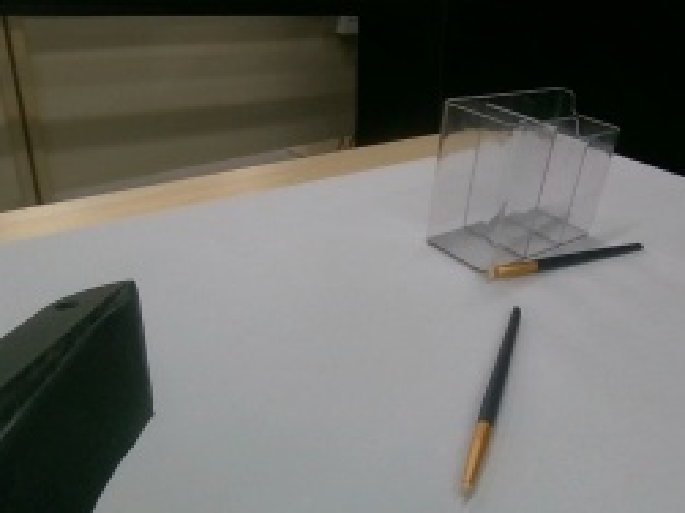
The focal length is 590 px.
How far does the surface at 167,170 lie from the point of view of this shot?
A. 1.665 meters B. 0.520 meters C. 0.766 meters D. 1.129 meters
A
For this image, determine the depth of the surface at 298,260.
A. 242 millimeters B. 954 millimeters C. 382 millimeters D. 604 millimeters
C
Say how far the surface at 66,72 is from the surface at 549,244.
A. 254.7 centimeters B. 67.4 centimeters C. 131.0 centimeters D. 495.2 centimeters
C
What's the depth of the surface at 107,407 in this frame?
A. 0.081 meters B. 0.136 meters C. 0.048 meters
A
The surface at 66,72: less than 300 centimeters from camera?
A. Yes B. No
A
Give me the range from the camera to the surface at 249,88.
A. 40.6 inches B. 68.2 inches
B
